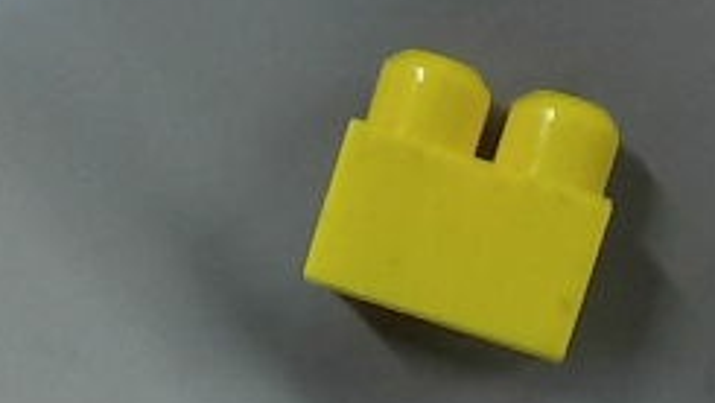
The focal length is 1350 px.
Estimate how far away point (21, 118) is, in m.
0.34
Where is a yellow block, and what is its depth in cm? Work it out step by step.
Location: (453, 238)
Edge pixels: (338, 157), (600, 240)
Apparent size = sqrt((600 - 338)^2 + (240 - 157)^2) = 275 px
True size ≈ 6.2 cm
Distance = focal length * true size / apparent size = 1350 * 6.2 / 275 = 30.4 cm
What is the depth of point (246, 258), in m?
0.34
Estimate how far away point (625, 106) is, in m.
0.33
